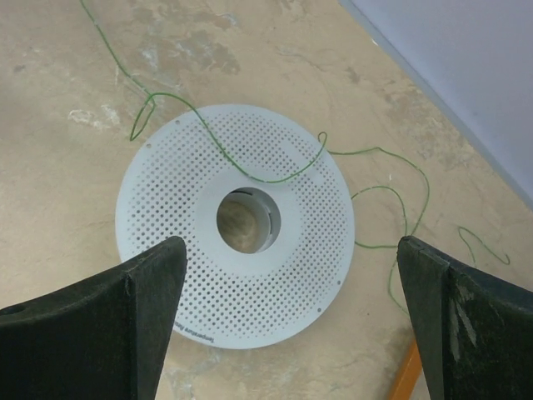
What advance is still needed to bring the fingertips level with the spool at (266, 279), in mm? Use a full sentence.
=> Depth-wise, along the approach, the spool at (266, 279) lies in front of the fingers by 54 mm.
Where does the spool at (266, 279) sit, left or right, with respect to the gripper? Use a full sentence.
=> The lateral correction needed for the spool at (266, 279) is to the left.
